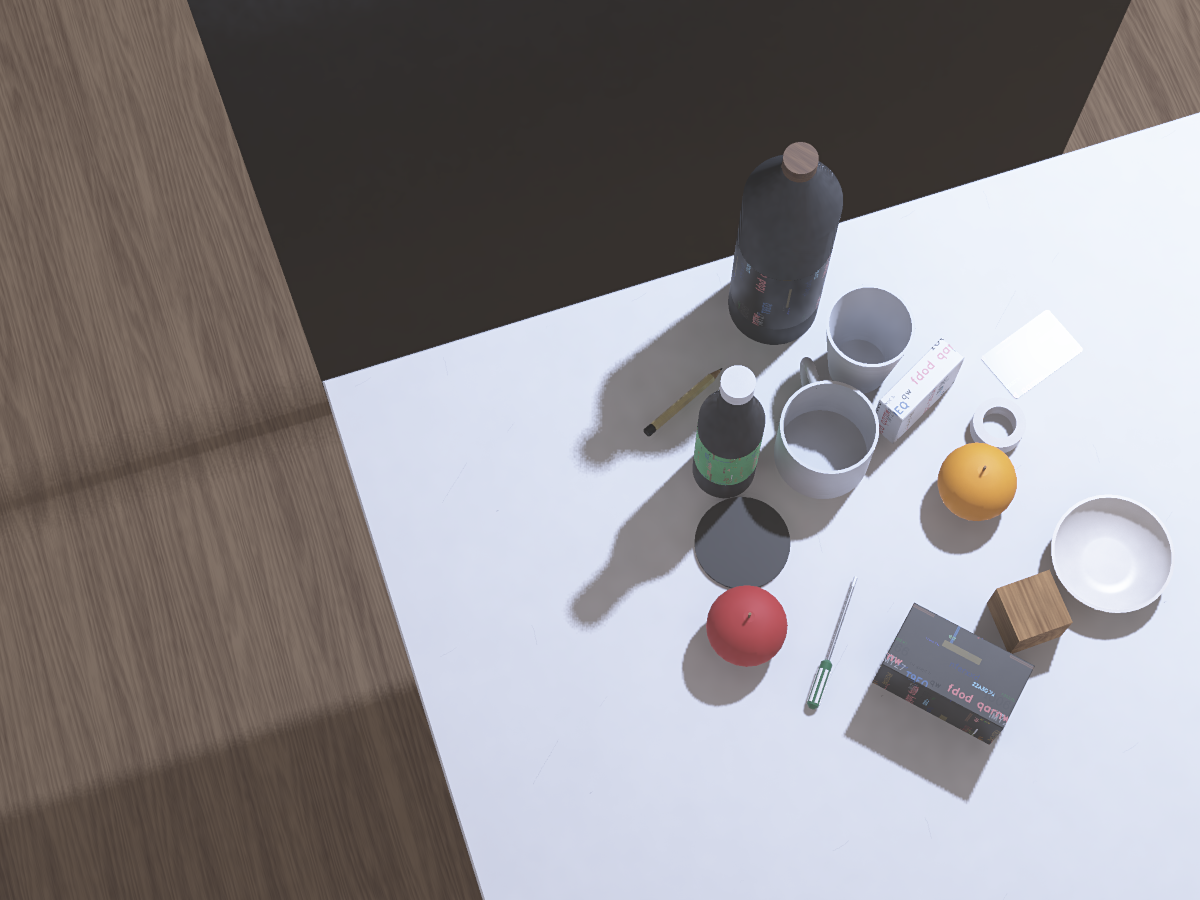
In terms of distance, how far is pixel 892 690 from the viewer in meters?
1.934

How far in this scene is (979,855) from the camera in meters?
1.894

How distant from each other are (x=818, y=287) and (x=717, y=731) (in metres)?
0.421

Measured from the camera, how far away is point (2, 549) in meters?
2.765

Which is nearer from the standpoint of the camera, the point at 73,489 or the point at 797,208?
the point at 797,208

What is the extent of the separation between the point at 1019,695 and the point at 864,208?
1.047 metres

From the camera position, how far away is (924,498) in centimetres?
200.4

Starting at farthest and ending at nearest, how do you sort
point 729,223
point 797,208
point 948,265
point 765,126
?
point 729,223, point 765,126, point 948,265, point 797,208

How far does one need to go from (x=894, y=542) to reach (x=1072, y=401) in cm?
22.8

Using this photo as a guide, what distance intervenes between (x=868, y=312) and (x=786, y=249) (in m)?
0.189

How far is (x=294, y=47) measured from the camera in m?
1.963

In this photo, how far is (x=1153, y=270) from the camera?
2.081 metres

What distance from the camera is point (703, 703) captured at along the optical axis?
1.940 m

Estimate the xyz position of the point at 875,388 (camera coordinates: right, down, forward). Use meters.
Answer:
(0.266, -0.059, 2.036)

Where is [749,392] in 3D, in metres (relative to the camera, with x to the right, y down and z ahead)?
(0.127, -0.049, 1.793)

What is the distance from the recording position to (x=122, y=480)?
9.174 ft

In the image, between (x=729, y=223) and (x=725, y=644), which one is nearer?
(x=725, y=644)
